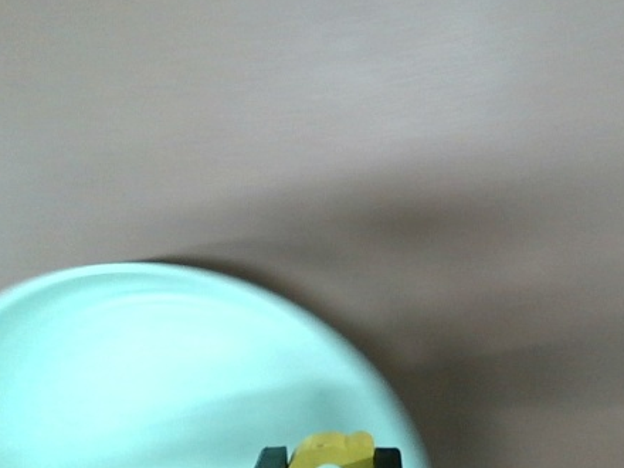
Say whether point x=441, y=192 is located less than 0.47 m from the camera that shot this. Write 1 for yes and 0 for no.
1
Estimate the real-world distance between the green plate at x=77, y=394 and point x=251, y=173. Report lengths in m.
~0.110 m
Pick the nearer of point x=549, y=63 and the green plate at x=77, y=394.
Point x=549, y=63 is closer to the camera.
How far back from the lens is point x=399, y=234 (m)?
That's 0.196 m.
